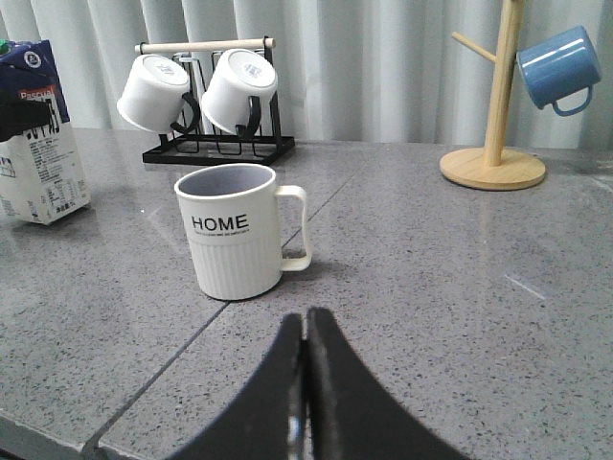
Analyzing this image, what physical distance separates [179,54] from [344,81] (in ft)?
0.861

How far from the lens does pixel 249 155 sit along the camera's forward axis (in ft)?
2.439

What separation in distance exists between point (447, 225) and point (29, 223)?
489 millimetres

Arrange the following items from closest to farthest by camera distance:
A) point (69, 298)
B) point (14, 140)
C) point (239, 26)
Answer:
point (69, 298)
point (14, 140)
point (239, 26)

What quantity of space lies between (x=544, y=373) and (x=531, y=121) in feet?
1.647

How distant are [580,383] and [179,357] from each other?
26.3 centimetres

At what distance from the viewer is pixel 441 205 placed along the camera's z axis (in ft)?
1.779

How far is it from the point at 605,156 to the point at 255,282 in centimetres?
53.7

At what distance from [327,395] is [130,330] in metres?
0.332

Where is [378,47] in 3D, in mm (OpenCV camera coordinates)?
(116, -264, 730)

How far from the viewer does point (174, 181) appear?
26.74 inches

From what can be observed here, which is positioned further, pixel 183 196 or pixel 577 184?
pixel 577 184

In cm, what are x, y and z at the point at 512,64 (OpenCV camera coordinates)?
(24.5, -18.0, 55.6)

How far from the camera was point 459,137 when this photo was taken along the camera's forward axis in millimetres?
739

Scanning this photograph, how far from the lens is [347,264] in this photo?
0.437m

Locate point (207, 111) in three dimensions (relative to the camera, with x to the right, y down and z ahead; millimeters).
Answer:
(-137, -153, 674)

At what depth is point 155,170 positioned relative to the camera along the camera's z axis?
0.732m

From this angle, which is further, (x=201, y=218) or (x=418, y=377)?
(x=201, y=218)

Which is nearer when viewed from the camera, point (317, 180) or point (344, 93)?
point (317, 180)

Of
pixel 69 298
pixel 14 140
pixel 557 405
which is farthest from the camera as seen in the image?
pixel 14 140

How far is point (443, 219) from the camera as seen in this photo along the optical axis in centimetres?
50.9

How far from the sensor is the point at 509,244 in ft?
1.478

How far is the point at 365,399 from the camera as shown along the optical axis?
0.248 feet
